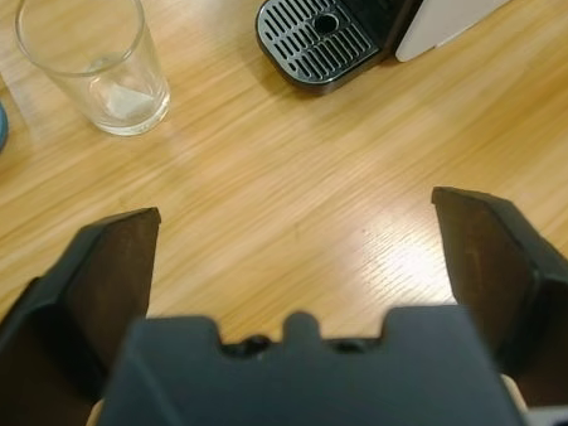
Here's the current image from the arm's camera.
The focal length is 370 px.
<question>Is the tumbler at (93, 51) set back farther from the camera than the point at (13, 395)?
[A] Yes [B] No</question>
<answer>A</answer>
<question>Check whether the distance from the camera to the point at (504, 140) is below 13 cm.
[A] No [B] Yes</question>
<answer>A</answer>
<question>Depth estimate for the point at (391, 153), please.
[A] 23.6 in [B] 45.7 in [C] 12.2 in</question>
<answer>C</answer>
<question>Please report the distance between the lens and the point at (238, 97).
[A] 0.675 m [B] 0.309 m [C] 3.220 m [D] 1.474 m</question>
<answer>B</answer>
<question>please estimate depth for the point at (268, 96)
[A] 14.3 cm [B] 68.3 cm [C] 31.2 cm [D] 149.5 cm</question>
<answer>C</answer>
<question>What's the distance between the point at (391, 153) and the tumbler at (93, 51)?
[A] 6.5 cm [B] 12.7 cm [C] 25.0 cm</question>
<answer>C</answer>
